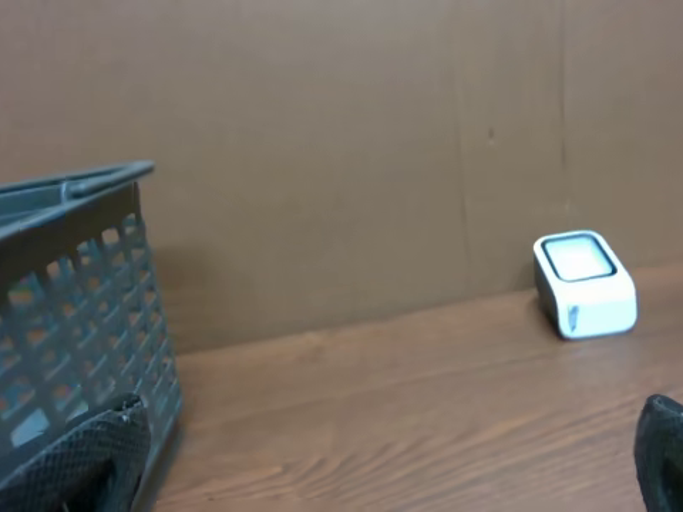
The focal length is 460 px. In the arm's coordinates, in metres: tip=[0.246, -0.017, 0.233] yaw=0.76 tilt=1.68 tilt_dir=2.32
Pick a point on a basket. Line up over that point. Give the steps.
Basket: at (50, 339)
Spot straight below the gripper: below the image
Error right in the image ≈ -0.209 m
Error up in the image ≈ 0.162 m
Image right, in the arm's axes = (cos(yaw), sin(yaw)) = (cos(0.76), sin(0.76)) = (0.725, 0.689)
Image up, in the arm's axes = (-sin(yaw), cos(yaw)) = (-0.689, 0.725)
Move = error right × image right + error up × image up = -0.209 × (0.725, 0.689) + 0.162 × (-0.689, 0.725) = (-0.263, -0.027) m
Goal = tip + move = (0.246, -0.017) + (-0.263, -0.027) = (-0.017, -0.044) m
Length of the move = √((-0.263)² + (-0.027)²) = 0.264 m
Lined up to begin with (within 0.02 m)? 0.264 ≥ 0.02, so no
